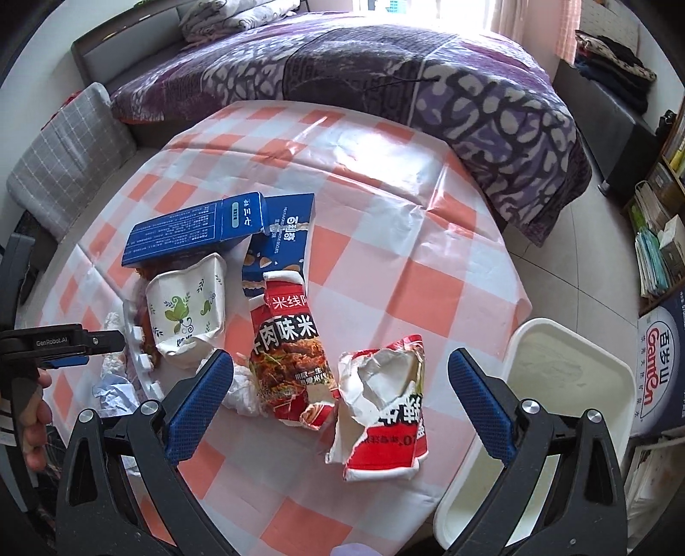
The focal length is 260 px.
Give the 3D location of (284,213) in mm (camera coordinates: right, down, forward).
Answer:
(-56, -63, 242)

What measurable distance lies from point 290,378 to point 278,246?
11.9 cm

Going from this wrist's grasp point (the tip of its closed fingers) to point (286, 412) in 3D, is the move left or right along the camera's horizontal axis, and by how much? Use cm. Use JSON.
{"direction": "left", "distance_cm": 3.5}

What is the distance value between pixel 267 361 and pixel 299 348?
23 mm

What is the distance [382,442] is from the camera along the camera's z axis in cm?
11.1

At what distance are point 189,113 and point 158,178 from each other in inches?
16.84

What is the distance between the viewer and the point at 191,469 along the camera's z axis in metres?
0.15

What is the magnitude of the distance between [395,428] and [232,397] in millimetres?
106

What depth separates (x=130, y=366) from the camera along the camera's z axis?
0.604 ft

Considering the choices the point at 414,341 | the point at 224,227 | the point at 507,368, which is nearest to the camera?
the point at 414,341

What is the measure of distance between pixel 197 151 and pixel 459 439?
487 mm

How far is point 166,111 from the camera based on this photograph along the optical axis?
593 mm

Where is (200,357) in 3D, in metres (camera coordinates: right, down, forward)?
(-0.106, 0.058, 0.170)

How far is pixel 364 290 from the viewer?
0.22 m

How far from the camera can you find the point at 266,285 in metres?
0.16

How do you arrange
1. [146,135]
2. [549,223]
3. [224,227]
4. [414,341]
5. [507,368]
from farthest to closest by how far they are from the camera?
1. [146,135]
2. [549,223]
3. [224,227]
4. [507,368]
5. [414,341]

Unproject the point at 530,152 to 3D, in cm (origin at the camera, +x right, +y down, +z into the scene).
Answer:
(27.3, -18.6, 27.9)

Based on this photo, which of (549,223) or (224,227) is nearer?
(224,227)

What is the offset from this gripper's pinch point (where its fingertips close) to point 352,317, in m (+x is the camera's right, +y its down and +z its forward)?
(0.007, -0.006, 0.079)

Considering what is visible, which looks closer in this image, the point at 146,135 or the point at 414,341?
the point at 414,341

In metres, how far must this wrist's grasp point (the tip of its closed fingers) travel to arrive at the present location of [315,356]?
0.03

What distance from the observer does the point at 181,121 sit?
0.62 metres

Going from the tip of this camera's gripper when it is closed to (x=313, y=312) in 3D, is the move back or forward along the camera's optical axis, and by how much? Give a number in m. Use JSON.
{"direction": "forward", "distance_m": 0.084}

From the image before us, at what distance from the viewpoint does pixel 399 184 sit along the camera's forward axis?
0.899 feet

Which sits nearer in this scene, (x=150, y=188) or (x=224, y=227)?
(x=224, y=227)

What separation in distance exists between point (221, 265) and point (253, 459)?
0.16 metres

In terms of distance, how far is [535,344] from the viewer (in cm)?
21.3
